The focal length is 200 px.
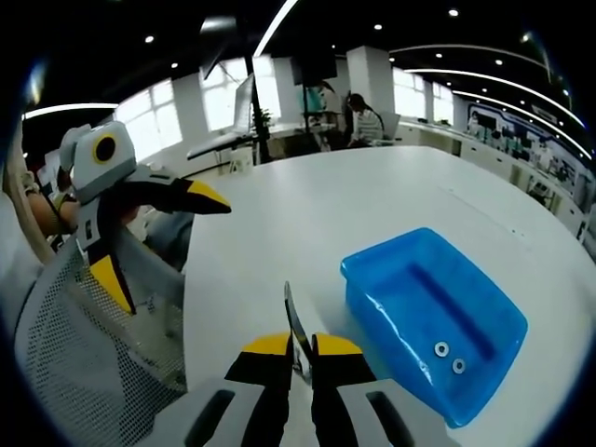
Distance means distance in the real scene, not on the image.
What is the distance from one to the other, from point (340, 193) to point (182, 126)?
4351mm

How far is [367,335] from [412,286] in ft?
0.26

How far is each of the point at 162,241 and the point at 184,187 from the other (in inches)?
27.81

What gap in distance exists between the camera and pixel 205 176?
3.57 m

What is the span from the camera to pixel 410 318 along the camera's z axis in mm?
161

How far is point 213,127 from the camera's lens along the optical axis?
336.6 cm

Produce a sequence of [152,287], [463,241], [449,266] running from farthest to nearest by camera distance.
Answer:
1. [463,241]
2. [152,287]
3. [449,266]

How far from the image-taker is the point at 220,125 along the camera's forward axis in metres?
3.39

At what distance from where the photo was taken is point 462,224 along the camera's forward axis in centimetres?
27.2

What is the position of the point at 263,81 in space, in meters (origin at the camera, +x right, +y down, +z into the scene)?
(-0.805, -3.385, 3.162)

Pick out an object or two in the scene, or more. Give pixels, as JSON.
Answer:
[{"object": "tweezers", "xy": [291, 316]}]

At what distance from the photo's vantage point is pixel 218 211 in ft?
0.58

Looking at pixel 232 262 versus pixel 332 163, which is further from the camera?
pixel 332 163

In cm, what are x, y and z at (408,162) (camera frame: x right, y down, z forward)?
(38.1, -27.1, 58.3)

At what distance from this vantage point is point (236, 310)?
195mm

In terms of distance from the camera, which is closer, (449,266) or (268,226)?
(449,266)

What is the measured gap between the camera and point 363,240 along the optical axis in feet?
0.88

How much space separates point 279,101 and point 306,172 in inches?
164.04
